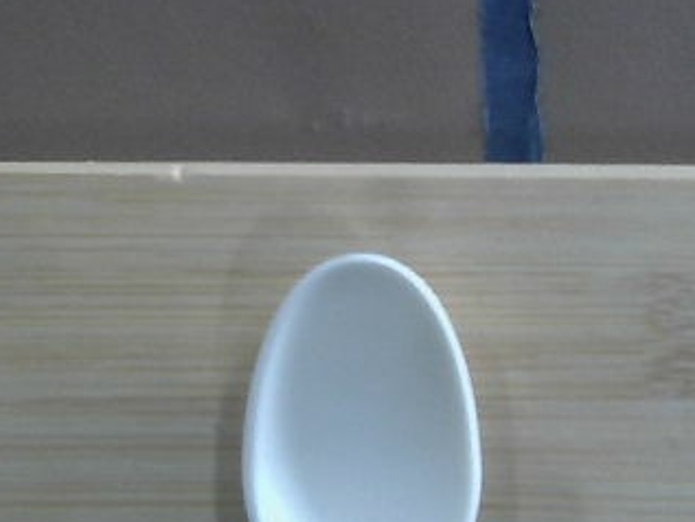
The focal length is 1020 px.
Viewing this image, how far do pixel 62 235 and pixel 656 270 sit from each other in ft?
0.293

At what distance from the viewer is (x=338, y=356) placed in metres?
0.151

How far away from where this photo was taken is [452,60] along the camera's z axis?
168 mm

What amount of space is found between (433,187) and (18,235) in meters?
0.063

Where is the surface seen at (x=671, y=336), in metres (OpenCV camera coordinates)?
(0.048, 0.011, 0.157)

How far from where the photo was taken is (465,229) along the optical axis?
155 mm

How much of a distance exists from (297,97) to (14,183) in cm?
4.7

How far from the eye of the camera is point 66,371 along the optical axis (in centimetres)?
15.2

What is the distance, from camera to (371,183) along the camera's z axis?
0.154 m

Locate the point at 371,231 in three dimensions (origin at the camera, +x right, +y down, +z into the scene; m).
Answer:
(0.004, -0.004, 0.154)

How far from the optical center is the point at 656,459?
0.517ft

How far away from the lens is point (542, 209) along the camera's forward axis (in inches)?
6.10

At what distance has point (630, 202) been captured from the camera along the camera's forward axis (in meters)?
0.156

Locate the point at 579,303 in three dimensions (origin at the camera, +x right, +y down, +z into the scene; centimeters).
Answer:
(3.5, 0.6, 15.6)

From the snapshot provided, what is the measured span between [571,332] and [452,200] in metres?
0.026

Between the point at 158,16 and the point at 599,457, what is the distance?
98 mm

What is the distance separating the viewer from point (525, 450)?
15.6 cm

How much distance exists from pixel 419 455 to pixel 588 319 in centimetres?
3.2
